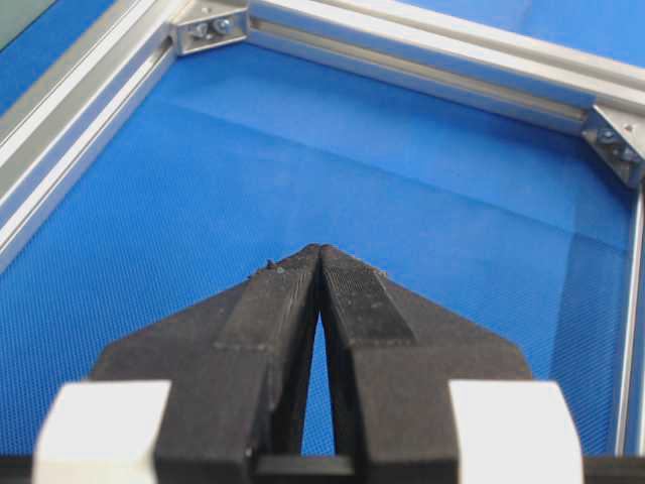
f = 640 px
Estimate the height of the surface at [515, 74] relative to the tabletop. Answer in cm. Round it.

Its height is 3 cm.

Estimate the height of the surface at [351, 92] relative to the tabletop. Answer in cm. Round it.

It's 0 cm up.

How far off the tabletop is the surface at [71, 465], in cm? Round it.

Its height is 16 cm.

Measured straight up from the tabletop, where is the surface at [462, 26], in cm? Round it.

Its height is 3 cm.

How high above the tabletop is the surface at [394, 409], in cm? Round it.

Its height is 16 cm.

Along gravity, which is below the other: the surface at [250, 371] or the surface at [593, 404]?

The surface at [593, 404] is lower.

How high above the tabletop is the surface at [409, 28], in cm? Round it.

It's 3 cm up.

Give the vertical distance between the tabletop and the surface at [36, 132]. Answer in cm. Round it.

It's 2 cm up.

